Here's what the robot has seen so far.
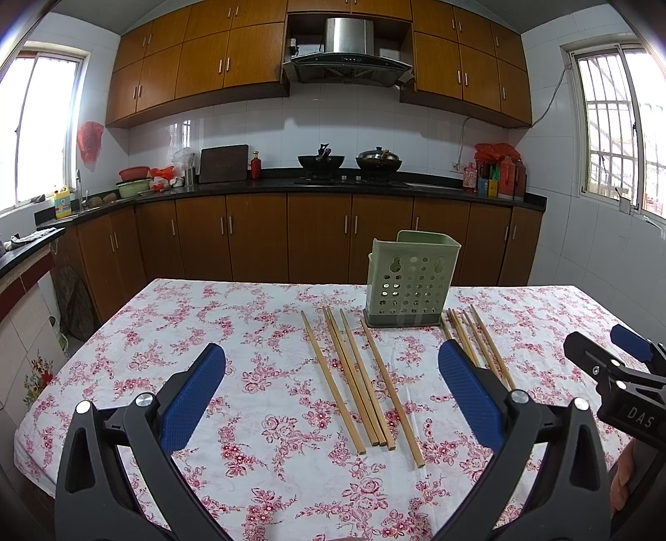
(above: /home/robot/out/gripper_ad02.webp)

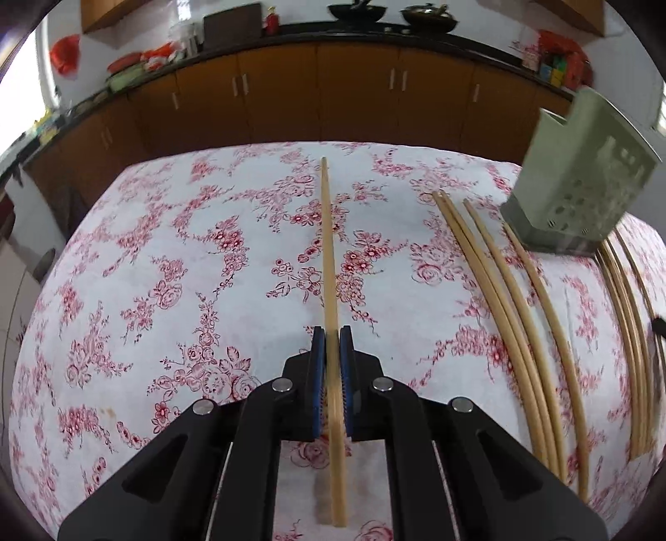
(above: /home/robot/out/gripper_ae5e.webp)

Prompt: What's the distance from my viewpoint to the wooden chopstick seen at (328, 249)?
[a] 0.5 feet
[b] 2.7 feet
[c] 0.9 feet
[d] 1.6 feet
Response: a

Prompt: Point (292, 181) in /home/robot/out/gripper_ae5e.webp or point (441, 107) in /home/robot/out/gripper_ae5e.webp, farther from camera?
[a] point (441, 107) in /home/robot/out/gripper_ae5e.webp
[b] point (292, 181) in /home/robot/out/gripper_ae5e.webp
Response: a

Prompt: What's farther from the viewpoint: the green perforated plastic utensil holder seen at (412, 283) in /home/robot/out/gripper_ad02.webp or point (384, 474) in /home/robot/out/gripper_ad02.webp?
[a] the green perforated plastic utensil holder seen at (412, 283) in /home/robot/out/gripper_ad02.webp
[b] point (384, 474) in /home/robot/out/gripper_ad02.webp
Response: a

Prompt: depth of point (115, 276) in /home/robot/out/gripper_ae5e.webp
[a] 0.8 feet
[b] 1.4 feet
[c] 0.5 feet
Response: c

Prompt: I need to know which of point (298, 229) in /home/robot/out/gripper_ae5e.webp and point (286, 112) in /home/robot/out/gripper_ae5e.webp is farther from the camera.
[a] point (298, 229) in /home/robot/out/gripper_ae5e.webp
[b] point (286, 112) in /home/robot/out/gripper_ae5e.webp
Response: b

